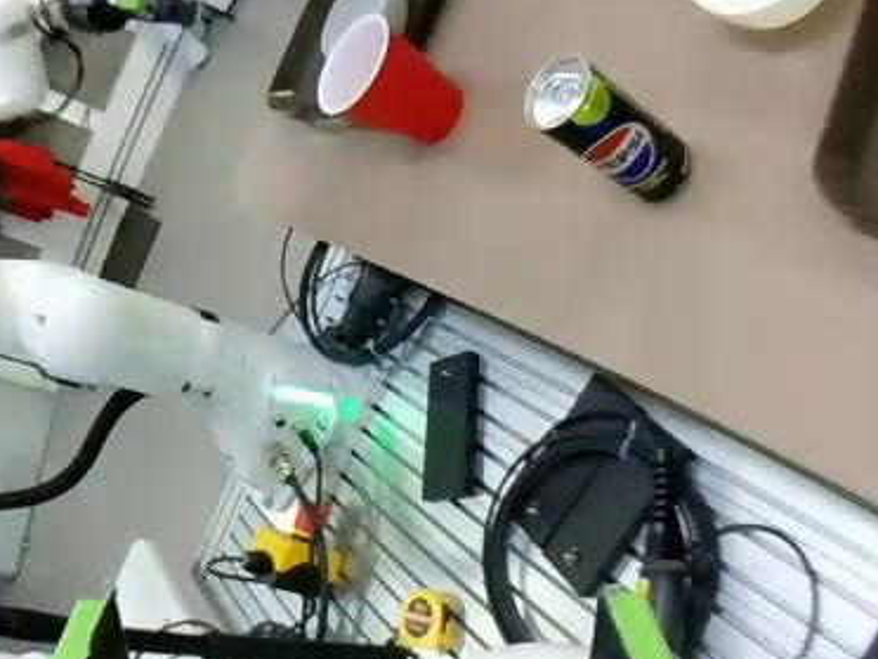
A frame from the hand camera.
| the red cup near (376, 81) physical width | 0.087 metres |
